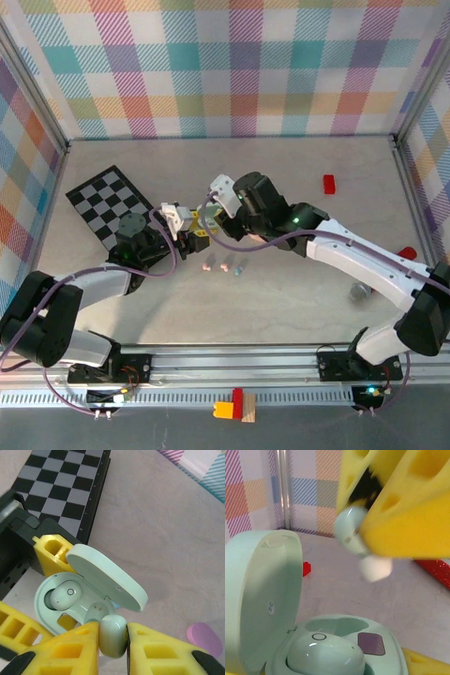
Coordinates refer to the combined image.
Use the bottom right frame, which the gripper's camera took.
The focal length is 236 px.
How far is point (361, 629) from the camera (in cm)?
9.3
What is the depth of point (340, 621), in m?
0.096
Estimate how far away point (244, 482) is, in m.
0.670
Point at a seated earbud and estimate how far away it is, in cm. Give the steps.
Pixel: (325, 660)
Edges: (291, 644), (363, 671)
Apparent span = √((363 − 291)² + (671 − 644)²) = 77 px
Real span ≈ 2.0 cm
Depth = focal length × real span ÷ apparent span = 236 × 2.0 ÷ 77 = 6.1 cm
